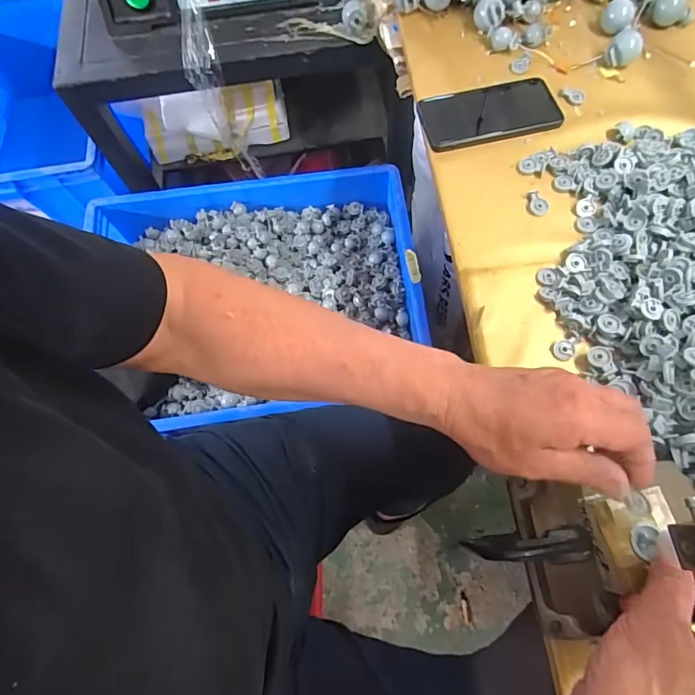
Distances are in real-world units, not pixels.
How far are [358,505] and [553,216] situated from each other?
0.41 meters

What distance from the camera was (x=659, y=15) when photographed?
0.53 m

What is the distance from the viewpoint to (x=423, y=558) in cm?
103.0

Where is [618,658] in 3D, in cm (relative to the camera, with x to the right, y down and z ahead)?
(14.5, 16.6, 24.3)

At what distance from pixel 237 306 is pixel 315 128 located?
2.803 feet

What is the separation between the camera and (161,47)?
2.356 ft

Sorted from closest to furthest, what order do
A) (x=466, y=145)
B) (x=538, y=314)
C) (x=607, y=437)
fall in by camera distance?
(x=607, y=437), (x=538, y=314), (x=466, y=145)

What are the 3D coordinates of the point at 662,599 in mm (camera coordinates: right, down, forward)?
(181, 144, 258)

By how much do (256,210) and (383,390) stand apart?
1.947 feet

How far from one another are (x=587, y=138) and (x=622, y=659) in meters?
0.49

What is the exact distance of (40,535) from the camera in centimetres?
20.9

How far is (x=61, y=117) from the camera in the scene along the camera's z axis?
1.21m

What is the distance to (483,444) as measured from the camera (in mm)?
299

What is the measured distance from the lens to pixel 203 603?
0.30 m

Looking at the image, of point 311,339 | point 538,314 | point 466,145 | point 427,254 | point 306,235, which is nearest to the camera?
point 311,339

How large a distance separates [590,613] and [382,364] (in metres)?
0.23

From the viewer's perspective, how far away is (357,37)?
0.68 meters

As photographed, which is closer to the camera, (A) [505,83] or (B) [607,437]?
(B) [607,437]

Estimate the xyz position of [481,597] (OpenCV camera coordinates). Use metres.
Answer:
(0.292, 0.537, 0.986)

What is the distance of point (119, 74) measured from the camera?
69.5cm

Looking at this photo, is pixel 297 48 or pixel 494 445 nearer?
pixel 494 445

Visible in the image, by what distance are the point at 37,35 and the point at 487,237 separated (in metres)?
1.22

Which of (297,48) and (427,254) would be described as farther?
(427,254)
